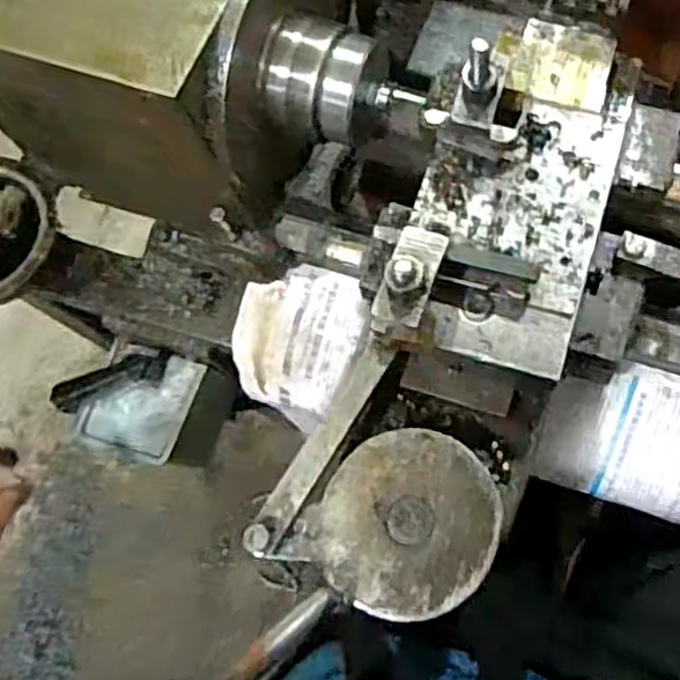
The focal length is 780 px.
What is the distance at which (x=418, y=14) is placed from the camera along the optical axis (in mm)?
768

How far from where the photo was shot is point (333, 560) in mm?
451

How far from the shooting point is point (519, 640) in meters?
0.603

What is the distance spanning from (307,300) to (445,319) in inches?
8.68

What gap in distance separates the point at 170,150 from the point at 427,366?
203 mm

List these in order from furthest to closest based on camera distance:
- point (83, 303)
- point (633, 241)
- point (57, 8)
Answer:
point (83, 303) > point (633, 241) > point (57, 8)

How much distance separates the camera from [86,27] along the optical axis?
16.60 inches

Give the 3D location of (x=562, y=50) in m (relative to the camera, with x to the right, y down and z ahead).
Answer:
(0.160, -0.209, 0.525)

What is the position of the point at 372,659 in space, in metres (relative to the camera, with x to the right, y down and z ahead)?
(0.028, 0.225, 0.587)

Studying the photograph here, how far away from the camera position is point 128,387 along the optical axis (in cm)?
73.8

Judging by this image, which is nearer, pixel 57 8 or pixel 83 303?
pixel 57 8

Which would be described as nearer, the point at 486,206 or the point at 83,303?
the point at 486,206

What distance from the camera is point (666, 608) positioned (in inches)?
22.65

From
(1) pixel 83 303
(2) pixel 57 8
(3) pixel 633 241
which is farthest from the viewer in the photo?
(1) pixel 83 303

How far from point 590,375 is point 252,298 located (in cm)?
28.1

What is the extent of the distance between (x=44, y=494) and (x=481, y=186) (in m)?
1.171

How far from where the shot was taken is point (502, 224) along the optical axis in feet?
1.497

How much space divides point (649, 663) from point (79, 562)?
104.4cm

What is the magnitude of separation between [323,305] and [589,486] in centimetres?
25.5

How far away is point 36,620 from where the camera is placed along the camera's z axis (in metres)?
1.374

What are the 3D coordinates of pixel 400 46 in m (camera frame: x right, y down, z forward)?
(0.062, -0.300, 0.770)

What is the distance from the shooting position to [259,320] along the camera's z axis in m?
0.667

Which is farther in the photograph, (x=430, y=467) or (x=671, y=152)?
(x=671, y=152)
